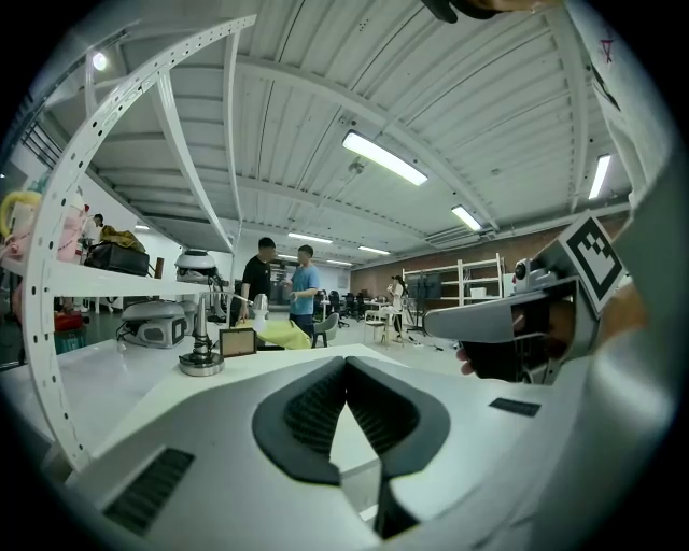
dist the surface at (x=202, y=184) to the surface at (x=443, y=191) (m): 3.39
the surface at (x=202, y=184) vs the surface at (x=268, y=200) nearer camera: surface at (x=202, y=184)
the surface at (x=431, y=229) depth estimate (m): 4.11
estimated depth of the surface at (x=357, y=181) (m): 2.51
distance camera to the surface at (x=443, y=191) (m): 2.46
